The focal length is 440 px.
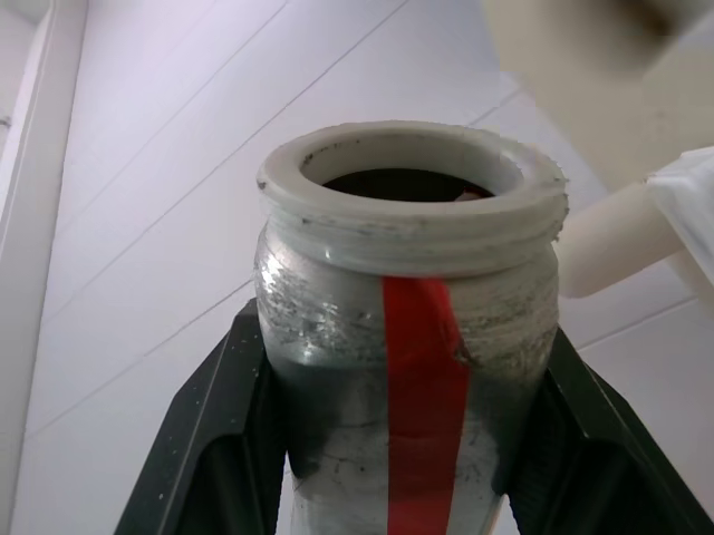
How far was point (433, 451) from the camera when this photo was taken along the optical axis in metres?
0.062

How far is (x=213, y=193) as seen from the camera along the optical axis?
87.9cm

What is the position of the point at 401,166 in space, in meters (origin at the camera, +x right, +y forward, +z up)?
(0.007, 0.070, 0.016)

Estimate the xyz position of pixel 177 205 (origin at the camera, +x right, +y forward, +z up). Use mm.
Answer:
(-377, 924, 133)

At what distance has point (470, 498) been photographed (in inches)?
2.73

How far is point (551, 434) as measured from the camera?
0.206 ft

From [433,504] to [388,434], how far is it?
0.68 inches

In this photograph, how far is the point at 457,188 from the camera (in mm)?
70

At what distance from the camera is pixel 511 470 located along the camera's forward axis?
0.072 metres

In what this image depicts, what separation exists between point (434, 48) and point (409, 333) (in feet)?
2.769

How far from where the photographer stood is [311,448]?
0.224 ft

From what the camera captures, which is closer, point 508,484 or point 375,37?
point 508,484

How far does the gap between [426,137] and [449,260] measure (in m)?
0.023

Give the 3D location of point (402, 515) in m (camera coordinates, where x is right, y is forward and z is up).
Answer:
(0.007, 0.069, -0.039)

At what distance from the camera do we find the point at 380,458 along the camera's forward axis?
0.063 meters

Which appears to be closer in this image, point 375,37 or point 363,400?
point 363,400

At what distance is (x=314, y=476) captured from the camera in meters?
0.071

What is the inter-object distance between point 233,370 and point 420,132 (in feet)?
0.150

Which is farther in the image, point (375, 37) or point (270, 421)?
point (375, 37)

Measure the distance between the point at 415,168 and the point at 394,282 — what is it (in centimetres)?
2.4

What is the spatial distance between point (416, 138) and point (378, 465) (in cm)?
4.9
